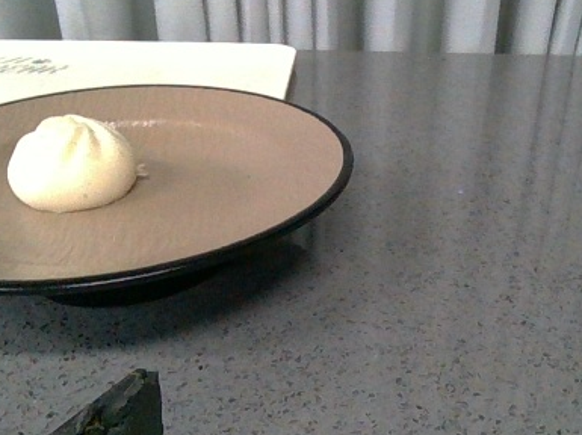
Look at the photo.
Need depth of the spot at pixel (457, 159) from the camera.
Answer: Roughly 0.41 meters from the viewpoint.
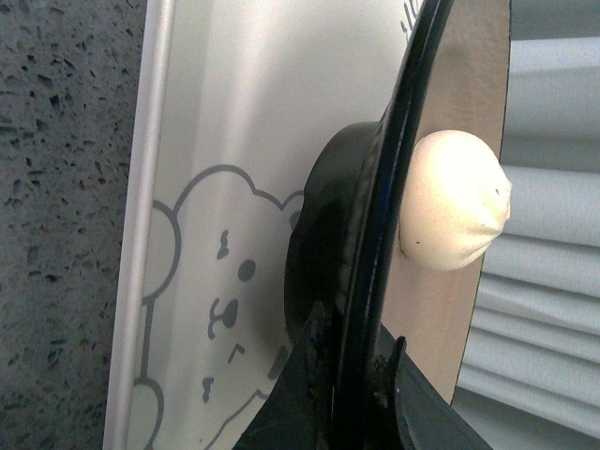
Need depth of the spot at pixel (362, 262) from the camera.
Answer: Roughly 0.07 meters from the viewpoint.
